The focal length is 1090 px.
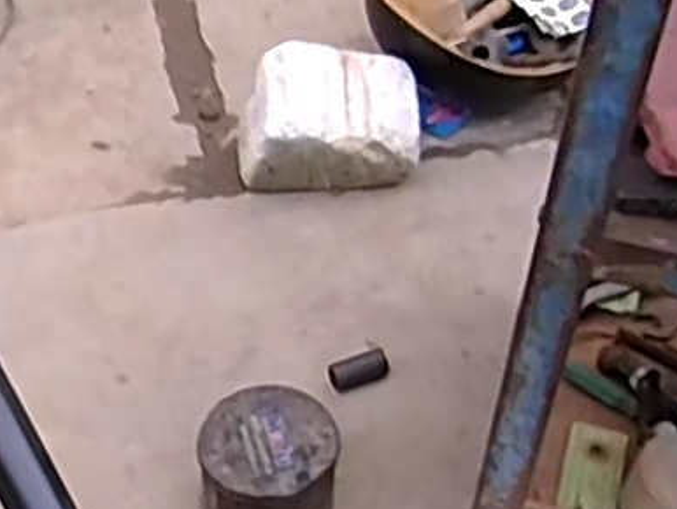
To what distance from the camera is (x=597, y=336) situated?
105.1cm

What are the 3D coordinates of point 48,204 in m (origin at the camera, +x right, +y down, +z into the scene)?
(-0.364, -0.063, 1.369)

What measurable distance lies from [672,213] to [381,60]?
723 mm

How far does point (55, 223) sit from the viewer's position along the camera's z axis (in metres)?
1.342

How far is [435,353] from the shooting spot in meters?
1.189

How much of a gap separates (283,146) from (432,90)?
277 mm

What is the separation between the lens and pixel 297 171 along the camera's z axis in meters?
1.317

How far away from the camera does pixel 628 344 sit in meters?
1.020

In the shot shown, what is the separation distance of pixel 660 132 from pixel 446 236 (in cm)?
57.8

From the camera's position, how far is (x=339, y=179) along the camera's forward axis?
133.5 cm

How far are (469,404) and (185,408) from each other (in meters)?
0.295

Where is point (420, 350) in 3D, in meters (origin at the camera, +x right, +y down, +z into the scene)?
(0.089, 0.105, 1.193)

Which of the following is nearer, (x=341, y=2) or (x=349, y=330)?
(x=349, y=330)

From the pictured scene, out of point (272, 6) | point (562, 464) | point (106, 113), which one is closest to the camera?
point (562, 464)

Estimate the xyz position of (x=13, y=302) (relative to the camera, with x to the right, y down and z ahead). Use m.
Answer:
(-0.366, 0.054, 1.233)

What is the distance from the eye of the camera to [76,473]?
1.074 m

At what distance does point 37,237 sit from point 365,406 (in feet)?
1.539

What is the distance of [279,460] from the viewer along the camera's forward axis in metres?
0.981

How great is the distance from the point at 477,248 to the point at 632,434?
0.371 meters

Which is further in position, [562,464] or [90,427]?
[90,427]

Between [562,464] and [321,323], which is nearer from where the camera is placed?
[562,464]

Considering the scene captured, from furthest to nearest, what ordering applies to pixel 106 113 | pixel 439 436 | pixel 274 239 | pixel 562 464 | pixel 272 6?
pixel 272 6 → pixel 106 113 → pixel 274 239 → pixel 439 436 → pixel 562 464

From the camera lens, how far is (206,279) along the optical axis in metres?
1.247
